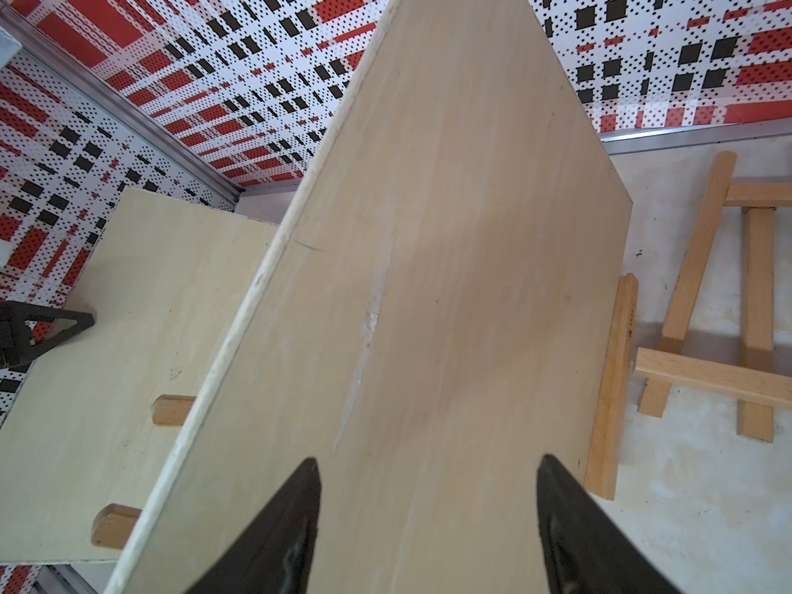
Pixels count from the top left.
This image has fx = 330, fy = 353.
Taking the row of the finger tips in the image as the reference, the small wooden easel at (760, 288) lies above it.
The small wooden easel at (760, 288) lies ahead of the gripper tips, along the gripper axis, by 0.225 meters.
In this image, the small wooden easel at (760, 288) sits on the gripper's right.
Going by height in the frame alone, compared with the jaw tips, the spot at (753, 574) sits lower.
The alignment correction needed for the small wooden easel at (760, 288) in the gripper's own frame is 0.322 meters to the right and 0.051 meters down.
